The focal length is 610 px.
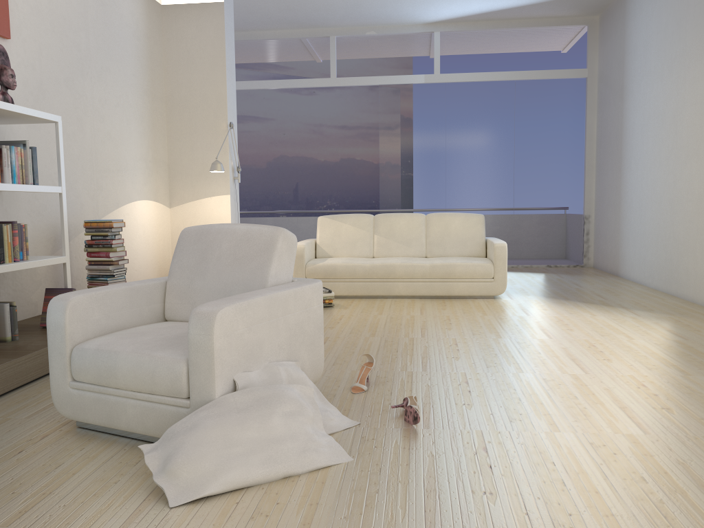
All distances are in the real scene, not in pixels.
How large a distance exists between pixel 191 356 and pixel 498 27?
801cm

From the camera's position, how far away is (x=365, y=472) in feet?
7.05

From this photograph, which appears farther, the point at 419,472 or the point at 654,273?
the point at 654,273

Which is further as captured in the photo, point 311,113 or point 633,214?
point 311,113

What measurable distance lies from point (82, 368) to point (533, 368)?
2.36 meters

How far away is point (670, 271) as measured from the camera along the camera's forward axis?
244 inches

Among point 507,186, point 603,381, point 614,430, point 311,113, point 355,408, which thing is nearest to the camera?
point 614,430

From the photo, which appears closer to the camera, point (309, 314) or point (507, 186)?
point (309, 314)

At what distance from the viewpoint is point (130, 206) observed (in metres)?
5.99

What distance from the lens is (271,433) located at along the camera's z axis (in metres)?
2.17

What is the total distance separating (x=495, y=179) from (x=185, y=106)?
15.1ft

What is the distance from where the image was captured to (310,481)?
209 centimetres

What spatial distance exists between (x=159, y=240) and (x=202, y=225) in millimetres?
3809

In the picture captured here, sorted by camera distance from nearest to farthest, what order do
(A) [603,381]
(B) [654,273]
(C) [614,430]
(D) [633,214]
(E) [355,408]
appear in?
(C) [614,430]
(E) [355,408]
(A) [603,381]
(B) [654,273]
(D) [633,214]

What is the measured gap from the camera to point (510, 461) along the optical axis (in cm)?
223

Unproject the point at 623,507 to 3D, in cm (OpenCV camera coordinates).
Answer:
(84, 75, 188)

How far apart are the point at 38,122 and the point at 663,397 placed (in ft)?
13.2

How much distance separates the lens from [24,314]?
4369 mm

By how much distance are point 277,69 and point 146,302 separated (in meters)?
12.5

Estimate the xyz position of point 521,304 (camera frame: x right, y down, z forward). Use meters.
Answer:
(1.60, 0.38, 5.74)

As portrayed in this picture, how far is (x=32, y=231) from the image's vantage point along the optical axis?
4.46 meters

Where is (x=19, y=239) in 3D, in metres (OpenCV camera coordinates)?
(-2.02, -0.15, 3.71)

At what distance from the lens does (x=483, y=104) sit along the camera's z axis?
897 centimetres
